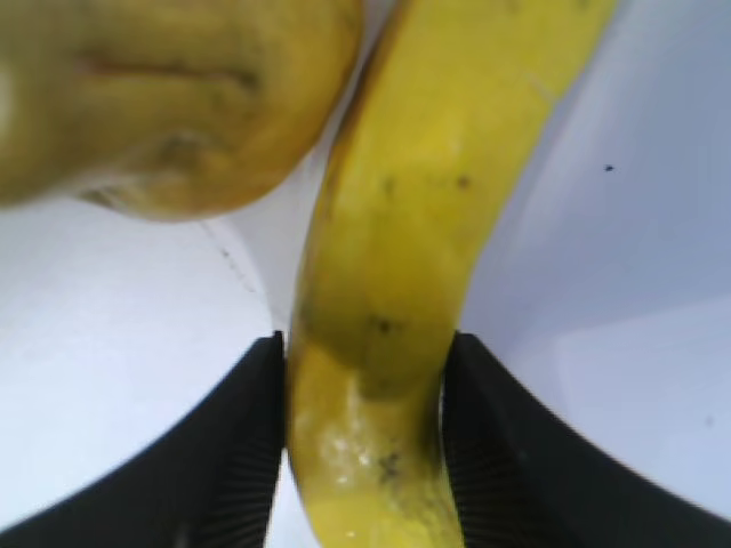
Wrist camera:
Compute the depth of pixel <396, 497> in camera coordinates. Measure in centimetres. around 10.4 centimetres
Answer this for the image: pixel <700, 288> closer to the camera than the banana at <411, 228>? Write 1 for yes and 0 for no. 0
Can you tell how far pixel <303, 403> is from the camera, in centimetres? around 9.9 centimetres
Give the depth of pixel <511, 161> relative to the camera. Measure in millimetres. around 91 millimetres
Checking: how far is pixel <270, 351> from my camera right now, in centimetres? around 10.7 centimetres
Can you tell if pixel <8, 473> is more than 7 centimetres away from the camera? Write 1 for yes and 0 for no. 1
